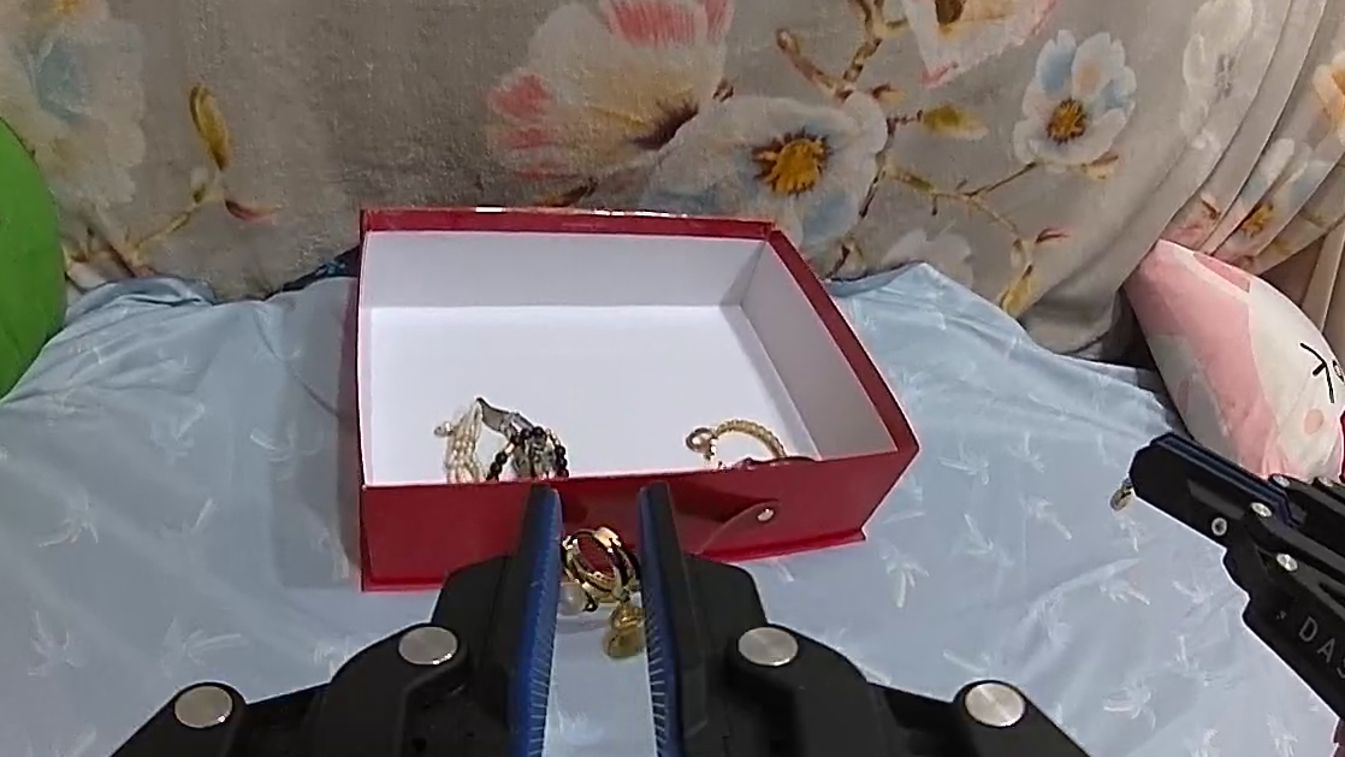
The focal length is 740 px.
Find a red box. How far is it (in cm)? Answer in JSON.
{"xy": [627, 330], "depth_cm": 59.0}
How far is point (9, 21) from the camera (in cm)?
40.4
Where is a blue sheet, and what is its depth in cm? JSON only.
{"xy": [78, 542], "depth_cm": 34.3}
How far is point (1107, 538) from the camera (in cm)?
48.9
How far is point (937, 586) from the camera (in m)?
0.43
